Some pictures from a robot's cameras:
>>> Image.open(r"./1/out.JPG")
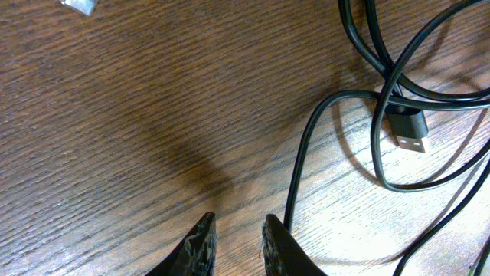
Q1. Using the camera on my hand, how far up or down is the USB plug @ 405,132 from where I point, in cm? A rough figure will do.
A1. 2 centimetres up

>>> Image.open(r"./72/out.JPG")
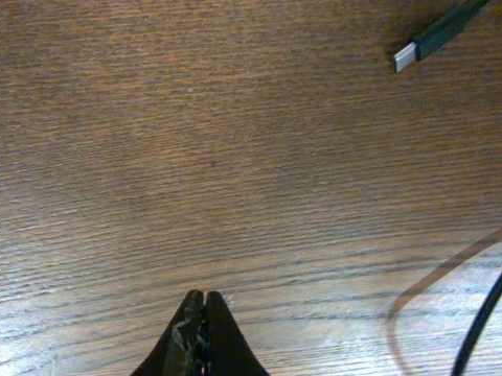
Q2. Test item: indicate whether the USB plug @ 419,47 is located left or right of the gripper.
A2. Right

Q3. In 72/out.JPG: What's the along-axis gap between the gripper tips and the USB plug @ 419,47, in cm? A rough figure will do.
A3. 5 centimetres

